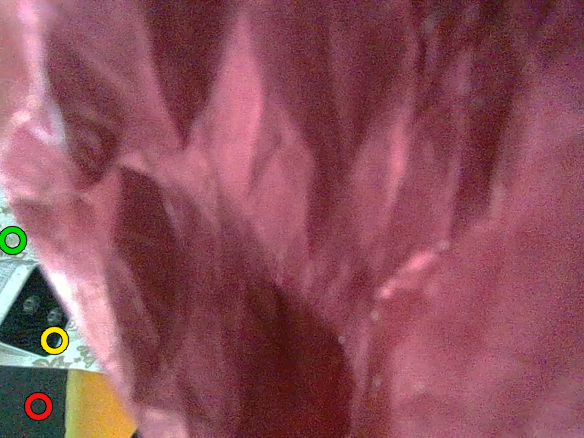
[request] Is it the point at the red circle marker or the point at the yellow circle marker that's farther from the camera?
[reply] In this photo, of the point at the red circle marker and the point at the yellow circle marker, the more distant one is the point at the yellow circle marker.
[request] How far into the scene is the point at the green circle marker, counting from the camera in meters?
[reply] The point at the green circle marker has a depth from the camera of 0.529 m.
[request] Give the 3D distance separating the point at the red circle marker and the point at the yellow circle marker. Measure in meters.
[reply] The vector from the point at the red circle marker to the point at the yellow circle marker has a length of 0.093 m.
